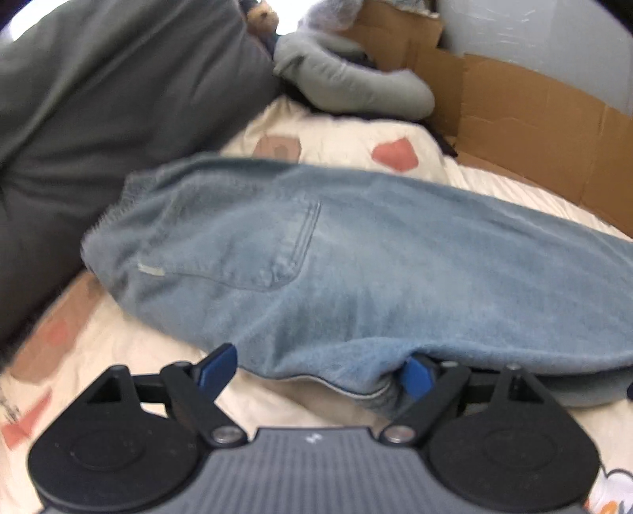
Question: Which object lies further away from the lens, pixel 538,394 or pixel 111,175?
Answer: Pixel 111,175.

Question: How do pixel 136,191 and pixel 200,74 compare, which is closer to the camera?
Answer: Pixel 136,191.

Question: Compare pixel 82,305 with pixel 266,82: which one is closer to the camera?
Answer: Pixel 82,305.

